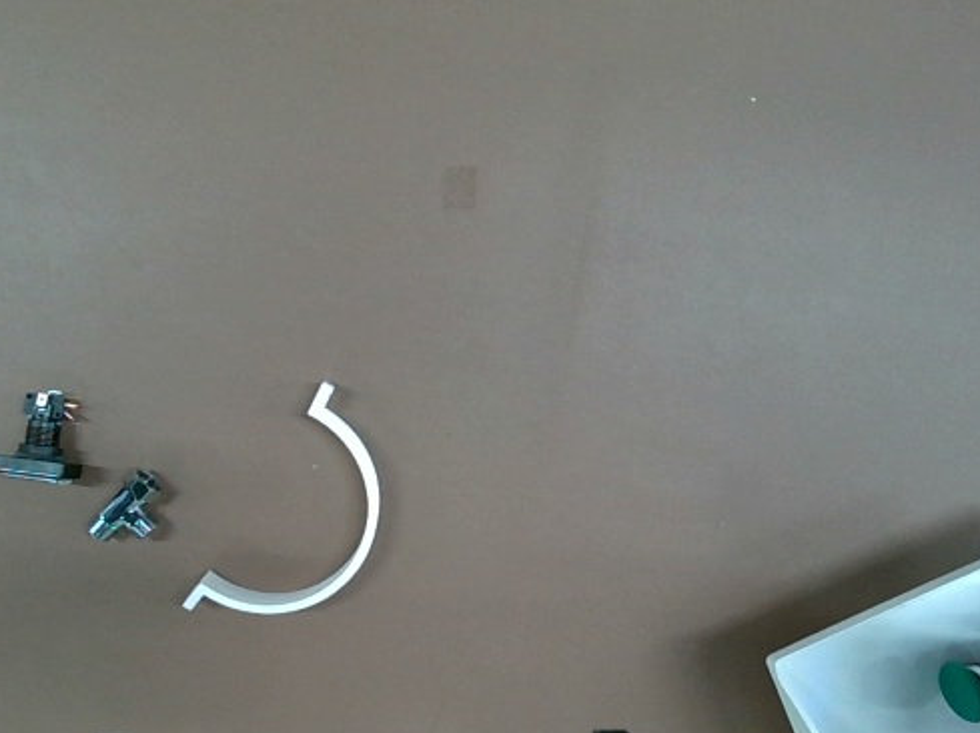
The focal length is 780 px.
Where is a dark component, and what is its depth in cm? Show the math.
Pixel: (37, 459)
Edges: (37, 393), (37, 479)
Size in the image = 479 - 393 = 86 px
True size ~ 6.2 cm
Distance = focal length * true size / size in the image = 780 * 6.2 / 86 = 56.2 cm
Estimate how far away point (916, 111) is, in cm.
54.4
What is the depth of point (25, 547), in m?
0.582
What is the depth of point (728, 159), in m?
0.548
